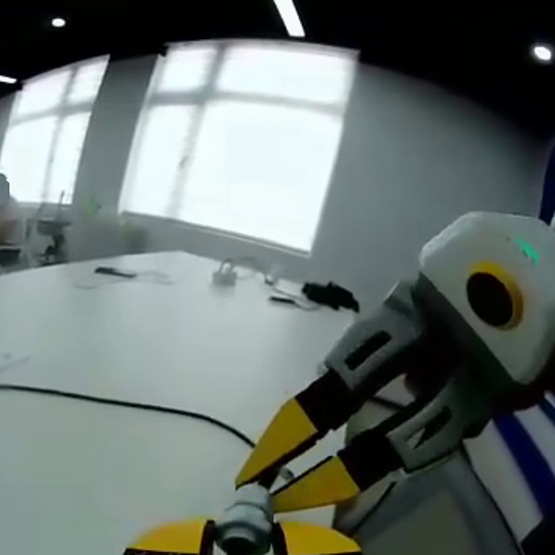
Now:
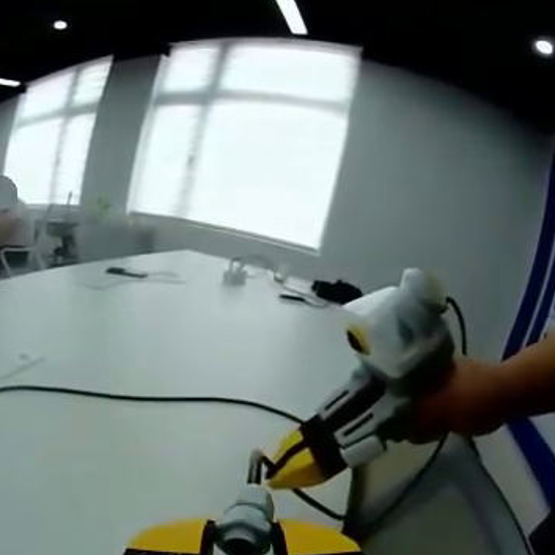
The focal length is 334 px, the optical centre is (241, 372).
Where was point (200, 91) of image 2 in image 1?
[195, 92]
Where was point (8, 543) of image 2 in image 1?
out of view
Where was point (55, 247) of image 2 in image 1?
[47, 246]
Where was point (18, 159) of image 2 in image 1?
[12, 157]
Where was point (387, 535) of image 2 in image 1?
[373, 541]
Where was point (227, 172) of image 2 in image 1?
[220, 173]
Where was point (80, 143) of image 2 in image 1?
[75, 142]
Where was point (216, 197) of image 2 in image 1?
[208, 198]
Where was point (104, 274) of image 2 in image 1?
[94, 273]
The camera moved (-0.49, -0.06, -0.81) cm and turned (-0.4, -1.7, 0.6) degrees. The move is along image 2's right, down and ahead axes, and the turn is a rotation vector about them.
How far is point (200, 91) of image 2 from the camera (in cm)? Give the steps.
Same point in image 1: (195, 92)
Lens distortion: too large to triangulate
Estimated depth ≈ 215.2 cm
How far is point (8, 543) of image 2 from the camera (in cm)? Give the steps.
Same point in image 1: out of view, so can't triangulate
Estimated depth ≈ 23.9 cm
